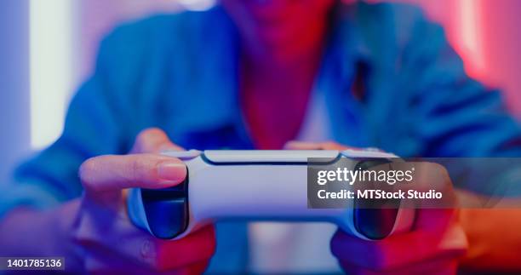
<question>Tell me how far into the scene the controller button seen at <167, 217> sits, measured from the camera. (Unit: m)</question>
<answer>Around 0.393 metres</answer>
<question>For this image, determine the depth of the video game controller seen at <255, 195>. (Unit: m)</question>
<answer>Around 0.403 metres</answer>
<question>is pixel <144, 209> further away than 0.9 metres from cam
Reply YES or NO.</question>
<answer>NO</answer>
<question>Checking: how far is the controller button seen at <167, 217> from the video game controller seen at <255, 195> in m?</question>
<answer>Around 0.051 metres</answer>
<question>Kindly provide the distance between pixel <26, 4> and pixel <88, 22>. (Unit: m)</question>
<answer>Around 0.047 metres</answer>
